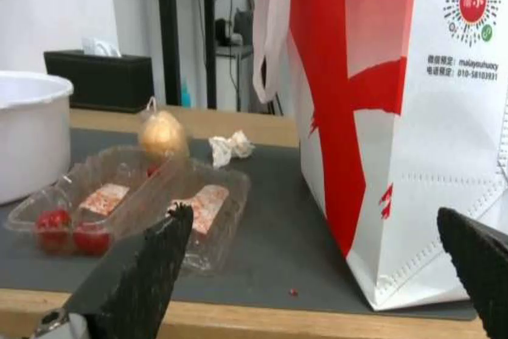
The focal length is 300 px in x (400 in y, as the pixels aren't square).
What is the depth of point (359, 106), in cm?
24.7
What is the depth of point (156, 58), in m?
1.028
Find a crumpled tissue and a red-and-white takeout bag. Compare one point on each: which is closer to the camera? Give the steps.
Crumpled tissue: pixel (229, 146), depth ≈ 53.1 cm
Red-and-white takeout bag: pixel (438, 136), depth ≈ 23.0 cm
Depths: 23.0 < 53.1
Closer: red-and-white takeout bag
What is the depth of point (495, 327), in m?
0.091
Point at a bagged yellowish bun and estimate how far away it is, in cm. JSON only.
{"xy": [162, 136], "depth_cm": 48.9}
